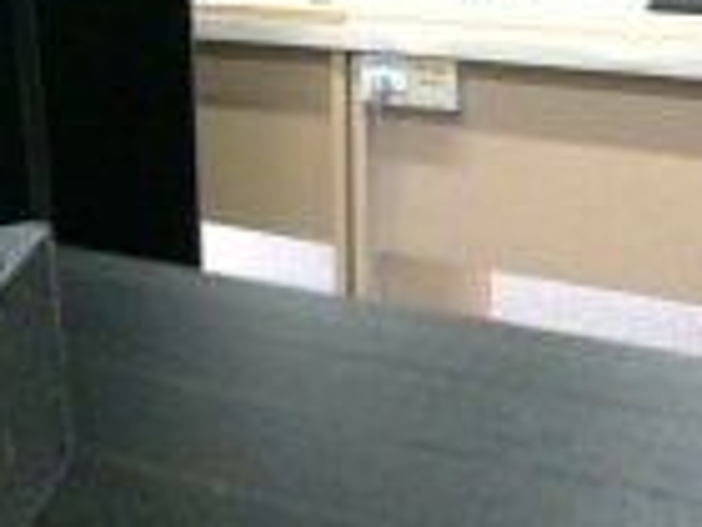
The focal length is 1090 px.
> What depth does the camera see point column 283, row 183 at (feet)? Roughly is fine. Say it as you would aloud.
six feet
> Distance of point column 102, row 213 from the lens (feet)? Roughly is fine. Say it as you would aloud.
five feet
> Give me the range from the camera to point column 468, row 183. Use feet. Roughly is fine. Say it as you would aloud.
five feet
> From the camera, how far is point column 609, row 183 (feet)? Roughly is fine. Say it as you would aloud.
five feet
